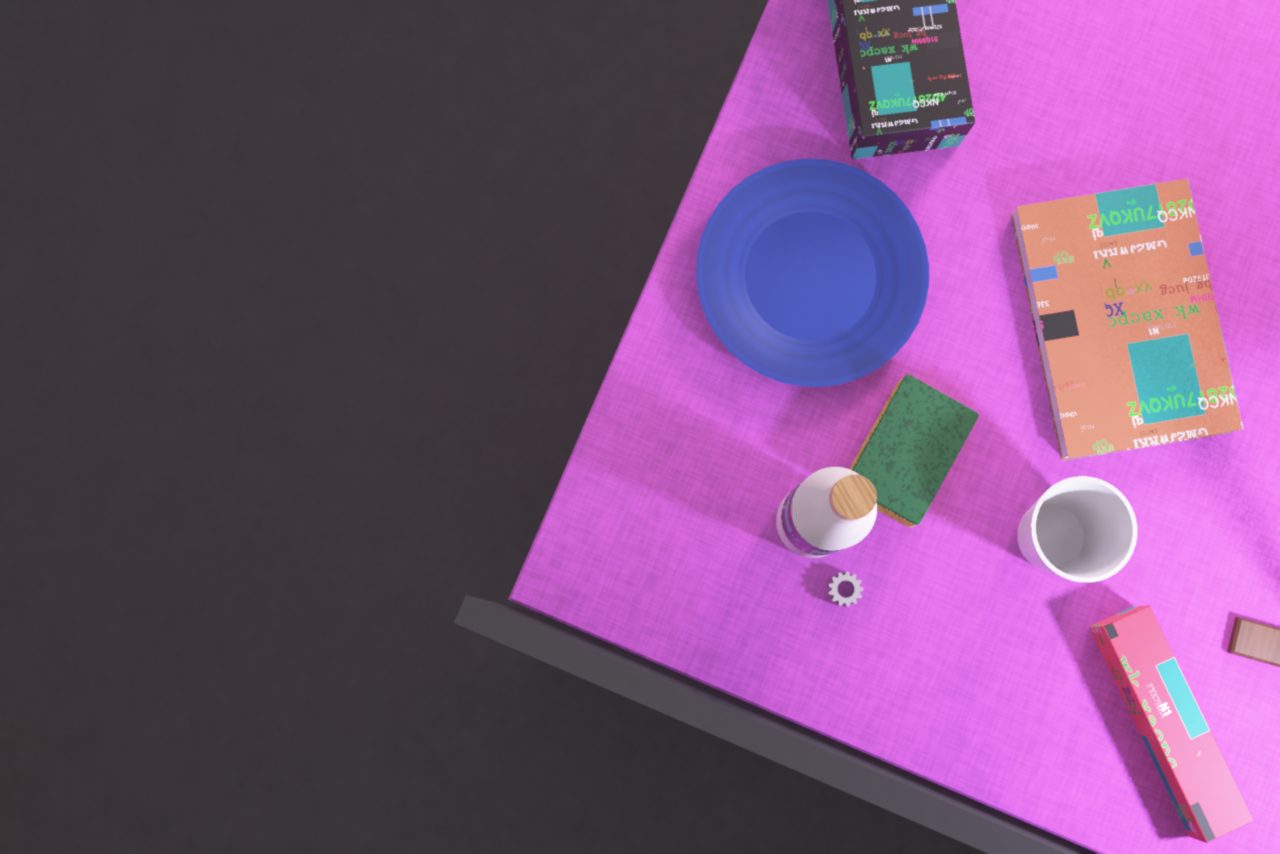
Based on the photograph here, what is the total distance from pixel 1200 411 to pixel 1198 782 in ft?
0.969

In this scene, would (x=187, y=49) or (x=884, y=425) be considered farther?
(x=187, y=49)

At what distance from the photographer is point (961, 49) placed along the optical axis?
4.144 feet

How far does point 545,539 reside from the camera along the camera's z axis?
50.00 inches

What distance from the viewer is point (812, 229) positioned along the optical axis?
1.302m

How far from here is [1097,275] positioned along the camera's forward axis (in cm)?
128.2

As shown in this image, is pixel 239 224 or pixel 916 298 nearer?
pixel 916 298

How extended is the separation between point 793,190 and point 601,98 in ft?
3.398

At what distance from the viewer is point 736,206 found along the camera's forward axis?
50.88 inches

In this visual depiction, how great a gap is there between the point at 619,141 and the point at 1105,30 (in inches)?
40.69

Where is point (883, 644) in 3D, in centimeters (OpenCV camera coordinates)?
(19.7, 17.6, 126.2)

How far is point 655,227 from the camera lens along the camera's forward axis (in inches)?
88.73

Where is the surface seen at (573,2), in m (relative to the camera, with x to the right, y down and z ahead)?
(-0.098, -0.626, 2.297)

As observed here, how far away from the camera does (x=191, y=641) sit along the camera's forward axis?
2.169m

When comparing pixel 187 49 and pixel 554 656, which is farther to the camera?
pixel 187 49

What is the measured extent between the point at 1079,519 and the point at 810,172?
0.361m

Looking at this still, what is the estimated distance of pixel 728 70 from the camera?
228.6cm

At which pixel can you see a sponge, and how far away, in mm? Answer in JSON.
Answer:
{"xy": [913, 448], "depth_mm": 1245}

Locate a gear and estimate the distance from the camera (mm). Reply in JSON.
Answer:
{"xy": [854, 589], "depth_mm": 1255}
